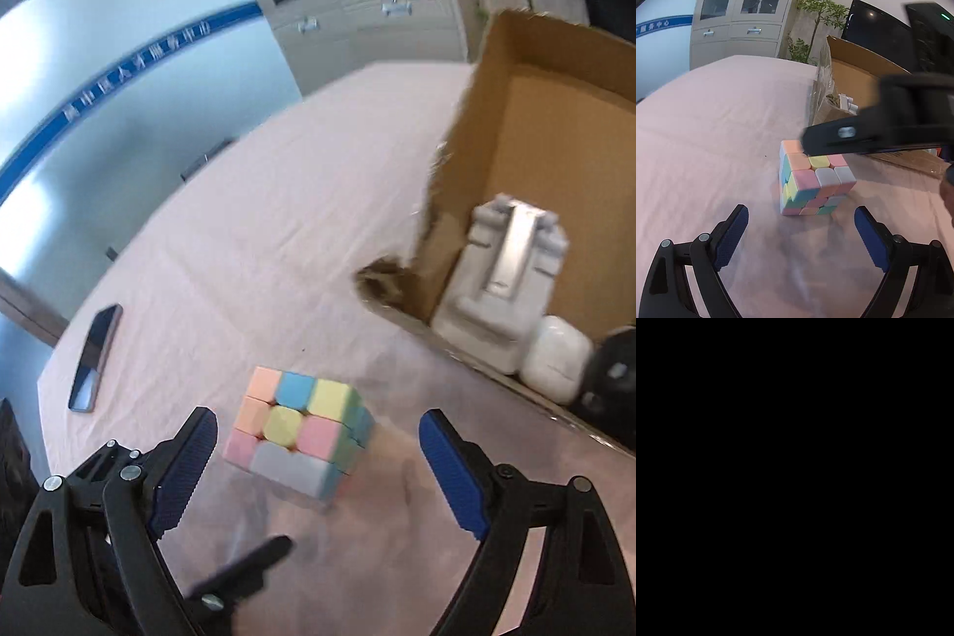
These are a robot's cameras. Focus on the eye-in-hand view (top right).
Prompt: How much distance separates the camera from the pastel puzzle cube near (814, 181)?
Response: It's roughly 0.111 meters from the lens.

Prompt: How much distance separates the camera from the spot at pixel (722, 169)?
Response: It's roughly 0.166 meters from the lens.

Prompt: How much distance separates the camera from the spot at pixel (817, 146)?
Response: It's roughly 0.085 meters from the lens.

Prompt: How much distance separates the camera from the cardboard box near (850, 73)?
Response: It's roughly 0.356 meters from the lens.

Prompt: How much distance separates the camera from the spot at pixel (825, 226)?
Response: It's roughly 0.144 meters from the lens.

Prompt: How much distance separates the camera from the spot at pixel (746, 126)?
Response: It's roughly 0.229 meters from the lens.

